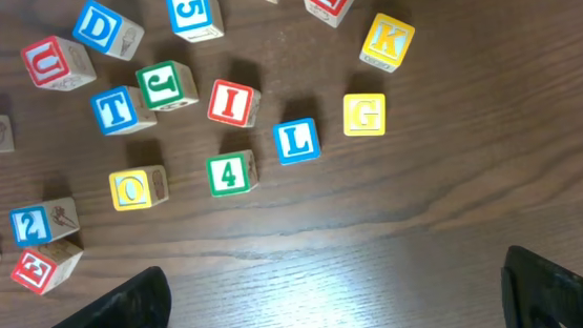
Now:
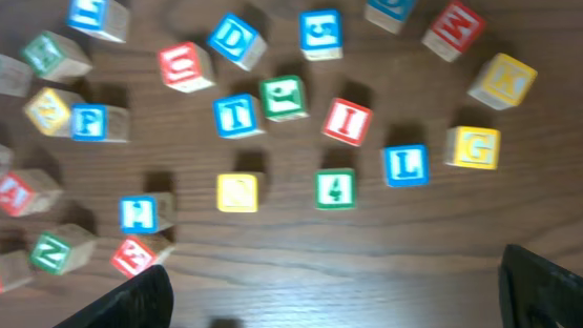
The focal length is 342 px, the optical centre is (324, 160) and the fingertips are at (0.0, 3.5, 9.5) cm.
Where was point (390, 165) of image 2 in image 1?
[280, 143]
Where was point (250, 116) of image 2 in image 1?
[129, 109]
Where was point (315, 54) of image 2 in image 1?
[192, 35]
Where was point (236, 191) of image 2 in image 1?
[129, 189]
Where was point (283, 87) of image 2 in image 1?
[160, 75]
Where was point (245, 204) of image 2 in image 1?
[140, 200]
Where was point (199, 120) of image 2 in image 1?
[86, 118]
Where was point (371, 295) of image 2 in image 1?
[288, 273]
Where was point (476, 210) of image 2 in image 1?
[380, 177]
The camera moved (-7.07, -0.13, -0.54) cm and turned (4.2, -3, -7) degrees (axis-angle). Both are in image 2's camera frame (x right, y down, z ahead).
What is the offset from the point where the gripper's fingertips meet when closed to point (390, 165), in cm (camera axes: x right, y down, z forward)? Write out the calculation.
Match in image 1: (280, 143)
Lens distortion: small
With the camera's turn undone = (280, 143) rotated by (-4.2, 3, 7) degrees = (299, 164)
Disparity in x = 299 - 390 = -91 px
Pixels from centre = 299 - 324 = -25 px
Depth = (focal length * move right - pixels from centre * move ahead) / disparity = (342 * (-7.07) - (-25) * (-0.54)) / (-91) = (-2417.94 - 13.5) / (-91) = -2431.44 / (-91) = 26.7 cm
Right of the camera = (x - centre x) * depth / focal length = (390 - 324) * 26.7 / 342 = 5.2 cm
Down from the camera = (y - centre y) * depth / focal length = (165 - 160) * 26.7 / 342 = 0.4 cm
From the fingertips = (right, down, depth) - fingertips = (5.2, 0.4, 26.7) - (0.0, 3.5, 9.5) = (5.2, -3.1, 17.2) cm
Is that point where the fingertips would close? no
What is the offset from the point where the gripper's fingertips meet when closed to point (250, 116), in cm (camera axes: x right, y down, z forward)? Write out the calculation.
Match in image 1: (129, 109)
Lens distortion: small
With the camera's turn undone = (129, 109) rotated by (-4.2, 3, 7) degrees = (160, 114)
Disparity in x = 160 - 250 = -90 px
Pixels from centre = 160 - 324 = -164 px
Depth = (focal length * move right - pixels from centre * move ahead) / disparity = (342 * (-7.07) - (-164) * (-0.54)) / (-90) = (-2417.94 - 88.56) / (-90) = -2506.5 / (-90) = 27.9 cm
Right of the camera = (x - centre x) * depth / focal length = (250 - 324) * 27.9 / 342 = -6.0 cm
Down from the camera = (y - centre y) * depth / focal length = (116 - 160) * 27.9 / 342 = -3.6 cm
From the fingertips = (right, down, depth) - fingertips = (-6.0, -3.6, 27.9) - (0.0, 3.5, 9.5) = (-6.0, -7.1, 18.4) cm
Is that point where the fingertips would close? no
